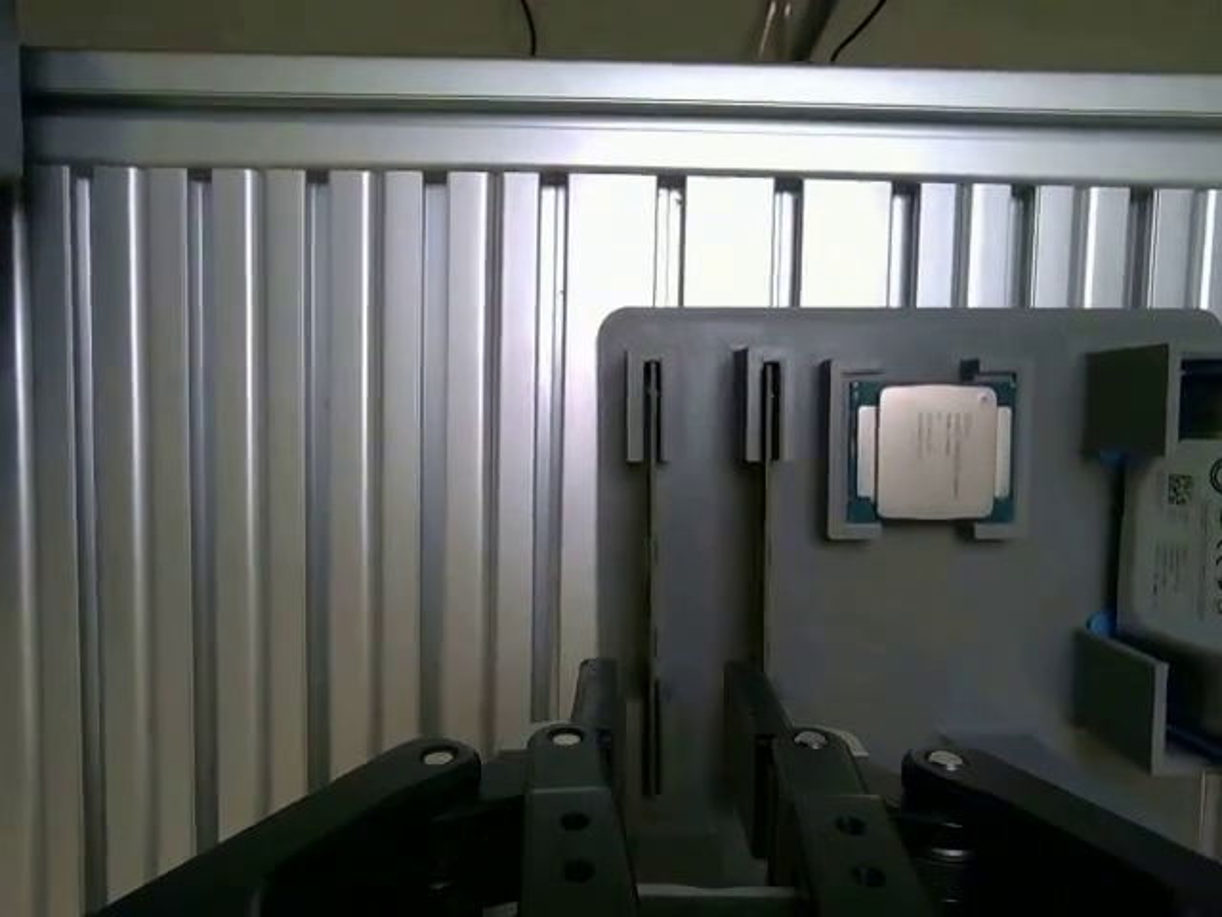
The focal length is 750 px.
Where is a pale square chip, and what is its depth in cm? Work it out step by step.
Pixel: (936, 467)
Endpoints: (936, 384), (936, 518)
Size in pixels = 518 - 384 = 134 px
Real size ≈ 4.2 cm
Distance = focal length × real size / size in pixels = 750 × 4.2 / 134 = 23.5 cm
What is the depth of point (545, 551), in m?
0.259
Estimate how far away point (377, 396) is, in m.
0.257
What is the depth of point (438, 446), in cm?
25.9
